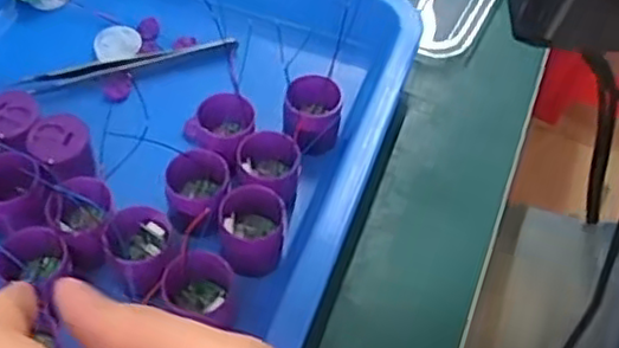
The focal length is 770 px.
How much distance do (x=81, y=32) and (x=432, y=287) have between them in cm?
24.6

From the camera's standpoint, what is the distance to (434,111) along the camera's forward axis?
422 mm

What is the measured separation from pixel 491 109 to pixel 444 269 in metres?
0.098

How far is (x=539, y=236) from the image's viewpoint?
0.512 meters

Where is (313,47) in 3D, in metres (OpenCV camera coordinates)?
(0.002, -0.074, 0.449)

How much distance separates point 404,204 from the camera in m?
0.387

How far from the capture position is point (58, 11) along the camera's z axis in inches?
17.63

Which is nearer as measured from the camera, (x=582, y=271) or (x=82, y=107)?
(x=82, y=107)

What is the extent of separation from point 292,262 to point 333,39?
0.149 meters

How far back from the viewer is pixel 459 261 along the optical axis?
389mm

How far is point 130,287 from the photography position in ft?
1.057

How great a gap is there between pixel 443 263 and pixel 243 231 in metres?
0.102

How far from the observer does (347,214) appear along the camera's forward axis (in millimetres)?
358

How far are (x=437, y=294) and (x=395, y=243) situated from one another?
31 mm

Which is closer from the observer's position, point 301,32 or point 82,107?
point 82,107

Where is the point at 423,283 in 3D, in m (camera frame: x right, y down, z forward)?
(0.054, 0.052, 0.383)

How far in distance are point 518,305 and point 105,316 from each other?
0.340 metres

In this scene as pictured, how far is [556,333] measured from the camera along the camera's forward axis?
476mm

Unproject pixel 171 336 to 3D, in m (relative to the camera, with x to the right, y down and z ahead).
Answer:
(-0.033, 0.038, 0.185)
